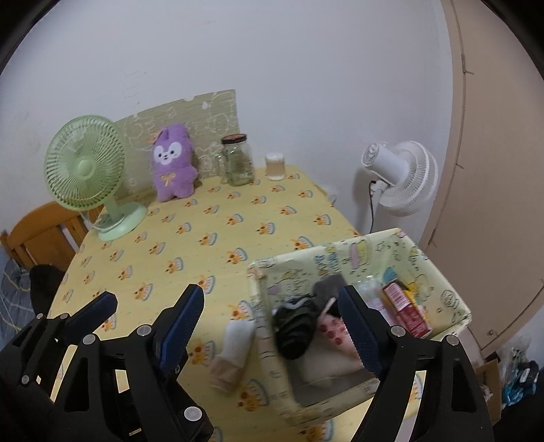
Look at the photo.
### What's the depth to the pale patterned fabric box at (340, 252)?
Around 8.9 inches.

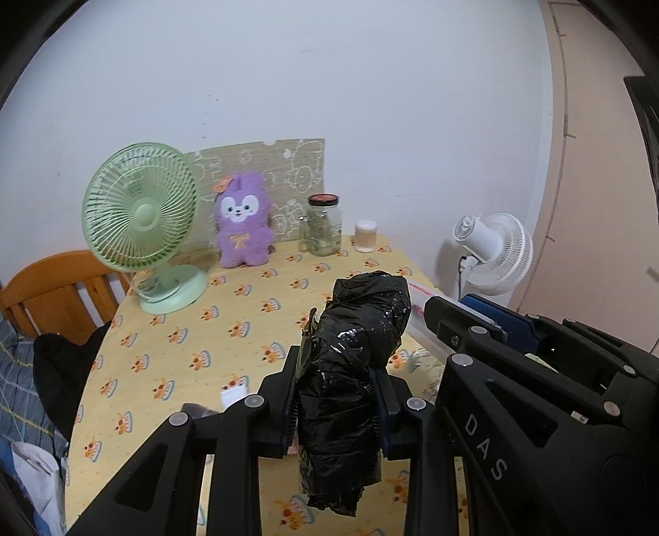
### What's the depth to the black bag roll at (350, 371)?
Around 3.5 inches.

